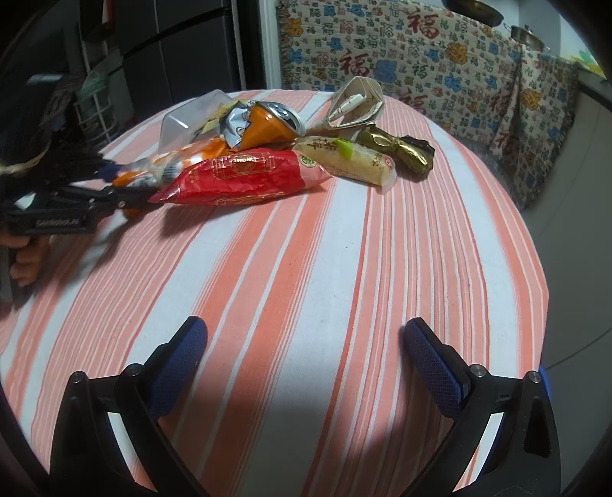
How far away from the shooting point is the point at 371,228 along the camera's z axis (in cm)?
14.8

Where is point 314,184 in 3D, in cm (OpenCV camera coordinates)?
(0.8, -5.0, 16.8)

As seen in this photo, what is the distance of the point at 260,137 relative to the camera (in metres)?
0.166

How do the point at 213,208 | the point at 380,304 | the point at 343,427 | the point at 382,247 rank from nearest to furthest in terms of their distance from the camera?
the point at 343,427 → the point at 380,304 → the point at 382,247 → the point at 213,208

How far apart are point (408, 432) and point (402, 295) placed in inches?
2.79

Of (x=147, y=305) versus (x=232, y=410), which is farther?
(x=147, y=305)

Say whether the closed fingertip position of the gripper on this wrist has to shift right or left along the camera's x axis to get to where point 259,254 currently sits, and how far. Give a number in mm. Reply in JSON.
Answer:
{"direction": "left", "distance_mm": 27}

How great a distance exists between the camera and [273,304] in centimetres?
11.7

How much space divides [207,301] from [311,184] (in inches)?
4.15

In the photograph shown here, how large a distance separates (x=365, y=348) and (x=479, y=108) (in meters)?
1.041

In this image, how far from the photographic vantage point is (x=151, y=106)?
1.039m

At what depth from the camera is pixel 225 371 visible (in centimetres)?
9.5

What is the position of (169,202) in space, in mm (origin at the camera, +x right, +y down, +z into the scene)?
(-85, -32, 130)

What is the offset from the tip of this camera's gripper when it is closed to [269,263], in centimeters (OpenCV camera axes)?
(-2.1, -3.0, 0.3)

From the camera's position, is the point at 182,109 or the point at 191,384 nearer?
the point at 191,384

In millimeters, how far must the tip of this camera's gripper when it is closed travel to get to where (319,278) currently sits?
24

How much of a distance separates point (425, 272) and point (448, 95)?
93.5cm

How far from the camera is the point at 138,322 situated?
0.353 ft

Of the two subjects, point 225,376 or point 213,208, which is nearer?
point 225,376

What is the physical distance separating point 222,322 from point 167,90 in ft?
4.762

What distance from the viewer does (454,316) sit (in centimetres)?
10.6

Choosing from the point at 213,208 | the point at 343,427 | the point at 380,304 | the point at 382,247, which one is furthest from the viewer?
the point at 213,208

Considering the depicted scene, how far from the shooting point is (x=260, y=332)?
0.352 feet

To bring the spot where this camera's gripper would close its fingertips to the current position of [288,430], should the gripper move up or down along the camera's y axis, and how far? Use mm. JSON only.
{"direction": "down", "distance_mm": 37}

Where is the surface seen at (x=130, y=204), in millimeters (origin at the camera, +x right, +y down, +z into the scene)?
(-132, -37, 141)

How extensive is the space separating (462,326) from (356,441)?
0.080 meters

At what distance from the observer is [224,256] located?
137 millimetres
